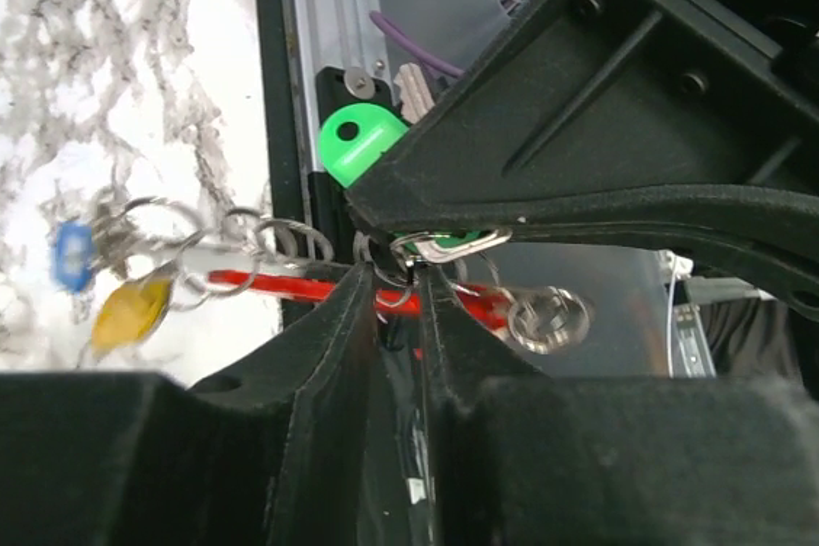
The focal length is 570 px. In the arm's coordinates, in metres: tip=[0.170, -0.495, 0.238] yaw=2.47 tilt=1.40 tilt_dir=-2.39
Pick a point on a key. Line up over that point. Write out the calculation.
Key: pixel (411, 77)
Spot straight below the gripper: (396, 276)
Offset right in the image ≈ -0.009 m (measured parallel to the ground, though from here the point appears right of the landing spot)
Offset up in the image ≈ 0.049 m
Image right, in the arm's axes = (cos(yaw), sin(yaw)) = (cos(2.47), sin(2.47)) = (-0.783, 0.622)
Image up, in the arm's axes = (-sin(yaw), cos(yaw)) = (-0.622, -0.783)
Move = offset right * image right + offset up * image up = -0.009 * (-0.783, 0.622) + 0.049 * (-0.622, -0.783) = (-0.023, -0.044) m
Target = tip + move = (0.170, -0.495) + (-0.023, -0.044) = (0.147, -0.539) m
Length of the move = sqrt((-0.023)^2 + (-0.044)^2) = 0.050 m
Lined up before moving (within 0.02 m)? 0.050 >= 0.02, so no
